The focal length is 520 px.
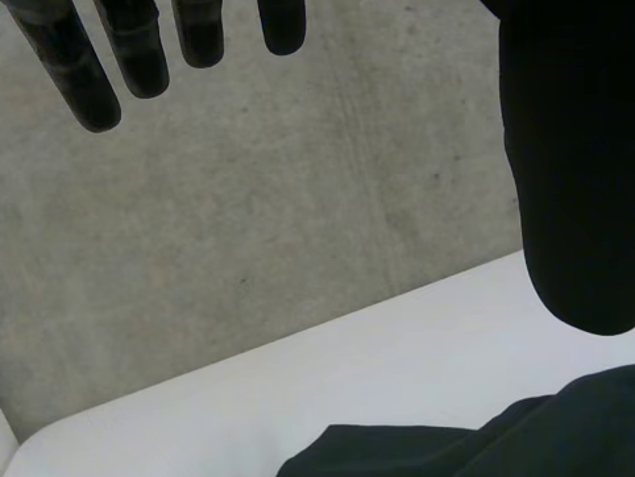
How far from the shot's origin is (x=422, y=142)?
73.5 centimetres

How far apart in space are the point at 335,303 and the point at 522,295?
0.252 metres

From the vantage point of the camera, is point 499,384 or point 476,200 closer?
point 499,384

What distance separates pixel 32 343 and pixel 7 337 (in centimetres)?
3.1

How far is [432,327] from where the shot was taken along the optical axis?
2.125ft

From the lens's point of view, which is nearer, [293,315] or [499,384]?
[499,384]

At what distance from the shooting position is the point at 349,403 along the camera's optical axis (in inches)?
21.31

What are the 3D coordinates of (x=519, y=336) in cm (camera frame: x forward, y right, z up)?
(57.4, 22.2, -10.8)

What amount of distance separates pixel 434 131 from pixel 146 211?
409 millimetres

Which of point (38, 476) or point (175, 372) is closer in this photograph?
point (38, 476)

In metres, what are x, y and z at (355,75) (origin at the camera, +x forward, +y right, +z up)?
(0.693, 0.050, 0.217)

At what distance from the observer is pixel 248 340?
0.736m

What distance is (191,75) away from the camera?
64.4 centimetres

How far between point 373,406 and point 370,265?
0.266 metres

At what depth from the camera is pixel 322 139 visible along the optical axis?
0.701 meters

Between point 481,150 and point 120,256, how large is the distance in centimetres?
52.7

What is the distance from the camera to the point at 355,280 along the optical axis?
0.755 metres

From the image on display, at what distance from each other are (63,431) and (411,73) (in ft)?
2.185

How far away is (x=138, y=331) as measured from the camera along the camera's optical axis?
698mm

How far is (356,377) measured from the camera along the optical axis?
58.6 centimetres

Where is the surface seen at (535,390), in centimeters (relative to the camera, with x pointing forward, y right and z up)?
(48.2, 20.1, -14.1)
